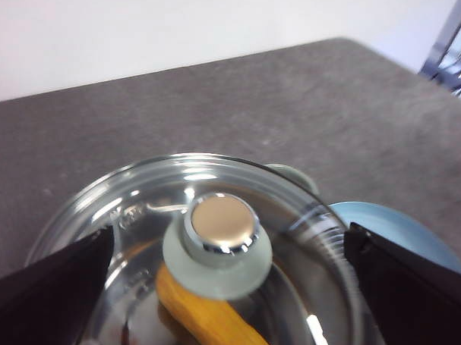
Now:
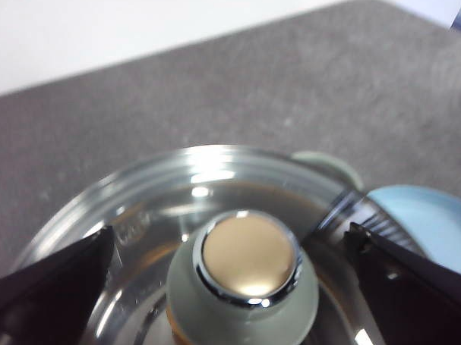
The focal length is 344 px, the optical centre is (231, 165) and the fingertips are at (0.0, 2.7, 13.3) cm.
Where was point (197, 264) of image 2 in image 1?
[188, 226]
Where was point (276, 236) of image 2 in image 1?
[243, 211]
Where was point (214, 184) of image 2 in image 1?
[199, 183]
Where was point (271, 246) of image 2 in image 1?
[240, 216]
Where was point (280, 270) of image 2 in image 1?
[245, 231]
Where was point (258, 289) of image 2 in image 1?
[230, 242]
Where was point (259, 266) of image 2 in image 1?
[231, 228]
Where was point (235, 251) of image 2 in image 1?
[215, 219]
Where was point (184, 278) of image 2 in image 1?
[176, 244]
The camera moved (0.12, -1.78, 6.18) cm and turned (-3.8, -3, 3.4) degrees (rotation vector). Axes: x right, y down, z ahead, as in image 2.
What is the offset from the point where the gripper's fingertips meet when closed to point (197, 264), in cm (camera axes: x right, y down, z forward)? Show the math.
In image 1: (188, 226)
Lens distortion: small
Without the rotation = (188, 226) rotated by (3.8, 3, -3.4) degrees = (209, 204)
Shift in y = 204 - 264 = -60 px
Pixels from centre = 204 - 165 = 39 px
Depth = (focal length * move down - pixels from centre * move ahead) / shift = (344 * (-1.78) - 39 * 6.18) / (-60) = (-612.32 - 241.02) / (-60) = -853.34 / (-60) = 14.2 cm
Right of the camera = (x - centre x) * depth / focal length = (197 - 231) * 14.2 / 344 = -1.4 cm
Down from the camera = (y - centre y) * depth / focal length = (264 - 165) * 14.2 / 344 = 4.1 cm
Offset = (right, down, depth) - fingertips = (-1.4, 4.1, 14.2) - (0.0, 2.7, 13.3) = (-1.4, 1.4, 0.9) cm
Between the fingers? maybe
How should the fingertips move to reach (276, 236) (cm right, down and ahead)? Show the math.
In image 1: (243, 211)
Lens distortion: small
Without the rotation = (243, 211) rotated by (3.8, 3, -3.4) degrees = (263, 187)
Shift in y = 187 - 236 = -49 px
Pixels from centre = 187 - 165 = 22 px
Depth = (focal length * move down - pixels from centre * move ahead) / shift = (344 * (-1.78) - 22 * 6.18) / (-49) = (-612.32 - 135.96) / (-49) = -748.28 / (-49) = 15.3 cm
Right of the camera = (x - centre x) * depth / focal length = (276 - 231) * 15.3 / 344 = 2.0 cm
Down from the camera = (y - centre y) * depth / focal length = (236 - 165) * 15.3 / 344 = 3.2 cm
Offset = (right, down, depth) - fingertips = (2.0, 3.2, 15.3) - (0.0, 2.7, 13.3) = (2.0, 0.5, 2.0) cm
Between the fingers? no
